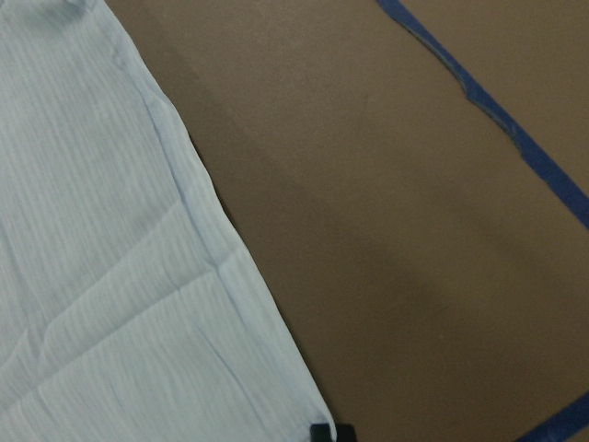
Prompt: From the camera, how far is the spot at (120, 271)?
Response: It's 22.8 cm away.

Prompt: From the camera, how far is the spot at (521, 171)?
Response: It's 20.2 cm away.

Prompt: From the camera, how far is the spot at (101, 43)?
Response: It's 27.0 cm away.

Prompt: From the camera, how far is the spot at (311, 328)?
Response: It's 20.6 cm away.

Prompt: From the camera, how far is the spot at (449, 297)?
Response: It's 19.6 cm away.

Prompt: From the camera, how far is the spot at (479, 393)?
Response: It's 18.5 cm away.

